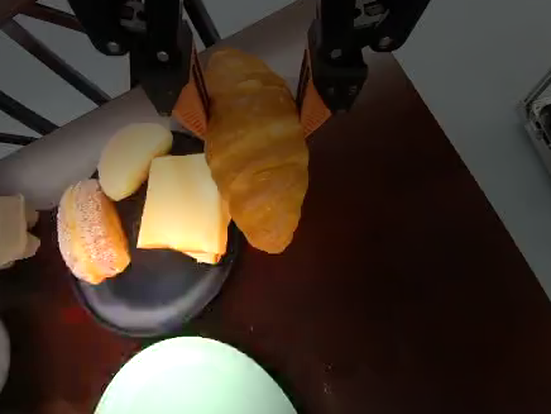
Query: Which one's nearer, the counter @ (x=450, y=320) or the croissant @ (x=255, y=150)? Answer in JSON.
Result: {"answer": "croissant"}
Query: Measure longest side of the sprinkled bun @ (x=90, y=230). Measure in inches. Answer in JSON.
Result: {"answer_in": 4.8}
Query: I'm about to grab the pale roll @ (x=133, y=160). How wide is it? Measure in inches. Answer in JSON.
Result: {"answer_in": 2.4}
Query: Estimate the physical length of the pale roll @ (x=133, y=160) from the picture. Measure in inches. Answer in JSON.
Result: {"answer_in": 4.3}
